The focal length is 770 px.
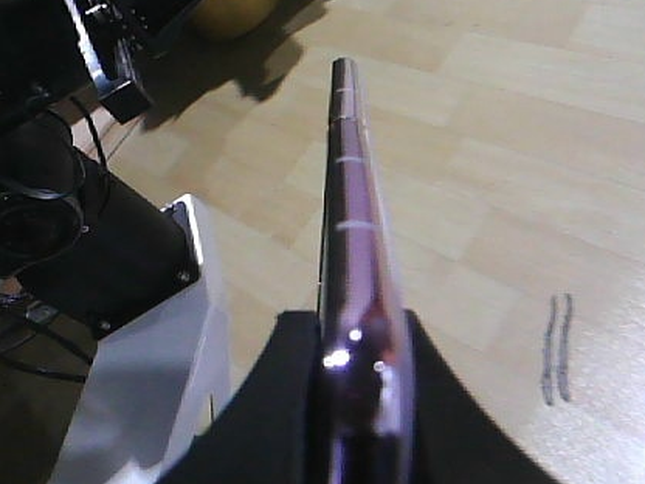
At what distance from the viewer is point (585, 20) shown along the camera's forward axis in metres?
1.51

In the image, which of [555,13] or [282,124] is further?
[282,124]

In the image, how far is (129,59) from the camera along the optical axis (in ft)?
1.23

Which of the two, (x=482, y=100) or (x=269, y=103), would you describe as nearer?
(x=482, y=100)

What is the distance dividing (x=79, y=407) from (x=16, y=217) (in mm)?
175

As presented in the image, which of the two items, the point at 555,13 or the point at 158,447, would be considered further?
the point at 555,13

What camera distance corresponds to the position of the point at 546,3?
158.0cm

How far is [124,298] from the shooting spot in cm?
53.0

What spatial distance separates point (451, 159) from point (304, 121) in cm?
41.1

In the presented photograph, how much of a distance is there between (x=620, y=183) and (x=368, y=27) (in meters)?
0.78

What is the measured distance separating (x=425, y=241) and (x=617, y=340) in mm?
393

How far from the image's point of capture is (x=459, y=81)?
5.230 feet

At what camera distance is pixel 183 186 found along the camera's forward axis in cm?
185.4

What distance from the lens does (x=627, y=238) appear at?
1.25 m

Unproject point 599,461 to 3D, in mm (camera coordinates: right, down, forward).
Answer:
(396, 311, 1120)

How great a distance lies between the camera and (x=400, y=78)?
168.1cm

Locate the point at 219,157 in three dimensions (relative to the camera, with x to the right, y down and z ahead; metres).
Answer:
(-0.247, -0.205, 1.847)

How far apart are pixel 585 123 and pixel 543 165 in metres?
0.11

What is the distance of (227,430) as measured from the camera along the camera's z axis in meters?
0.09

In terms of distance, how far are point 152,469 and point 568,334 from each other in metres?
0.93

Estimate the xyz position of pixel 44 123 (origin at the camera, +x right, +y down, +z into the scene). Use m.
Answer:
(-0.162, -0.070, 0.452)

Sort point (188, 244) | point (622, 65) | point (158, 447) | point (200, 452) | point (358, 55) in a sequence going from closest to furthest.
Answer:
point (200, 452), point (158, 447), point (188, 244), point (622, 65), point (358, 55)

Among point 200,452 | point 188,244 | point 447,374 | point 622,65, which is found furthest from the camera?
point 622,65
